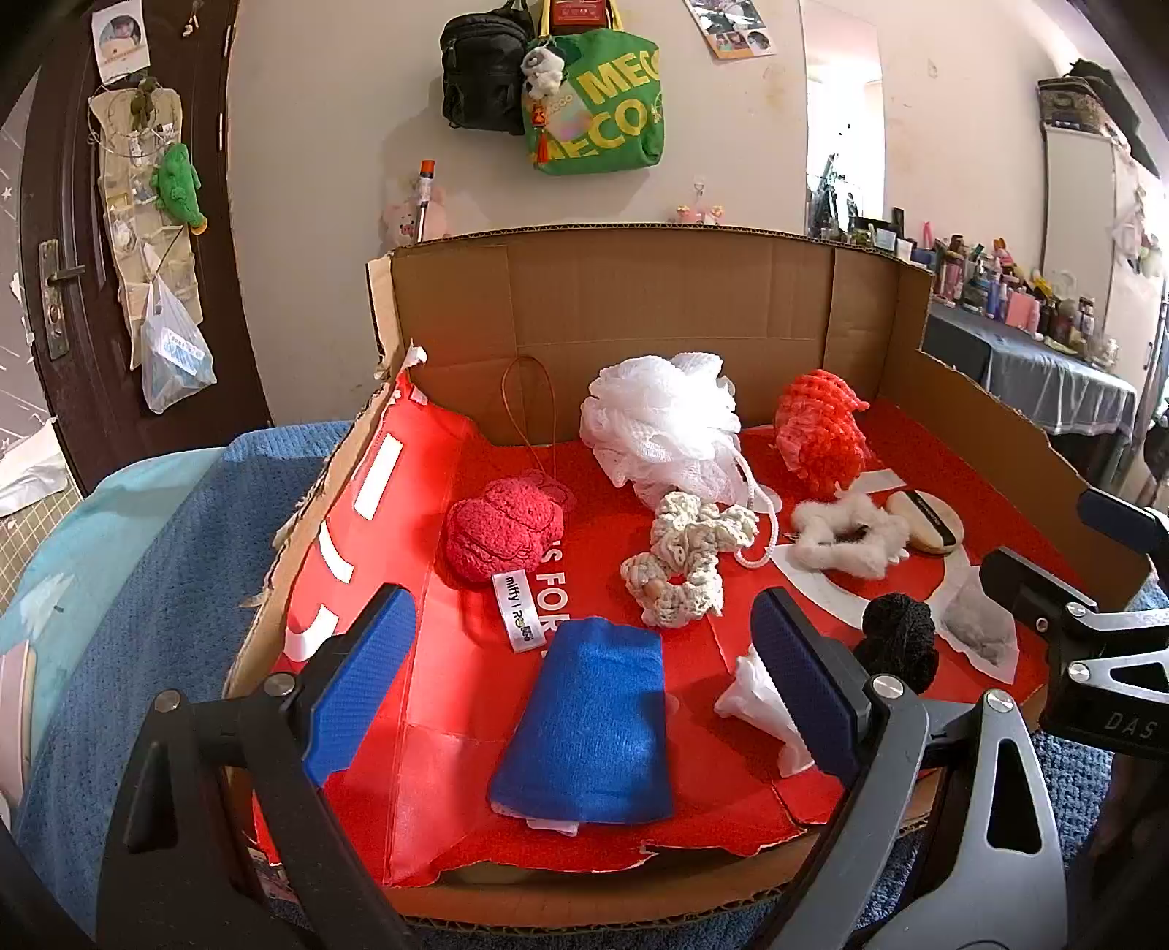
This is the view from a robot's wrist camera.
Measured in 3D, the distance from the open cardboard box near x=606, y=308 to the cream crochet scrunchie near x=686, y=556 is 0.153 m.
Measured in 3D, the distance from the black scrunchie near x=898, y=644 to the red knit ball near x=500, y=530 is 0.160 m.
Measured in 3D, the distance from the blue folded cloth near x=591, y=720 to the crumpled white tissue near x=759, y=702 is 0.052 m.
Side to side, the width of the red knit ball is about 0.055 m.
